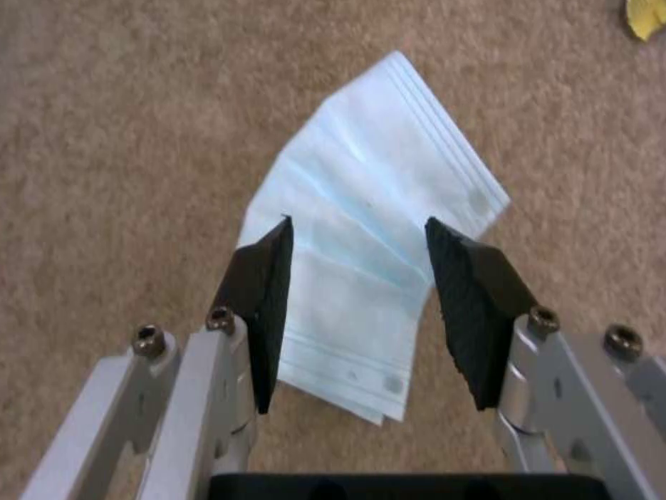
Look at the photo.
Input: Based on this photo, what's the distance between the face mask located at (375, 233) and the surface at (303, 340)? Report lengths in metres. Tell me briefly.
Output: I get 0.050 metres.
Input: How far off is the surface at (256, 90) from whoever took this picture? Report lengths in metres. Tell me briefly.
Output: About 0.185 metres.
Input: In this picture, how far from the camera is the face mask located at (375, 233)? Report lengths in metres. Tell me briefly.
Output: The depth is 0.166 metres.
